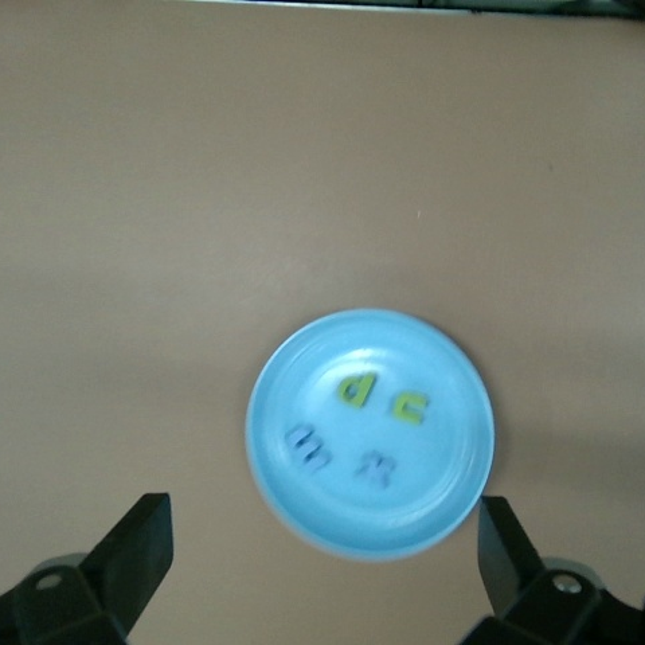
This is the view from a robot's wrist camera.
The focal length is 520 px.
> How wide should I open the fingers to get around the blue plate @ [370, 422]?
199 mm.
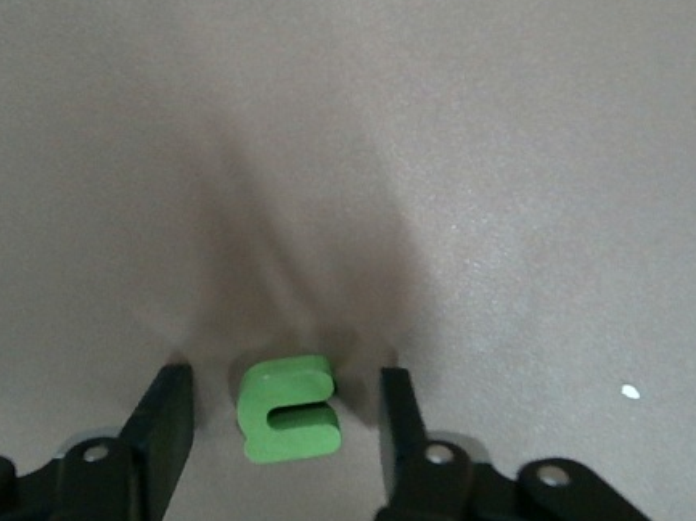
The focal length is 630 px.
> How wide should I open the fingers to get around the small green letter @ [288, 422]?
21 mm.
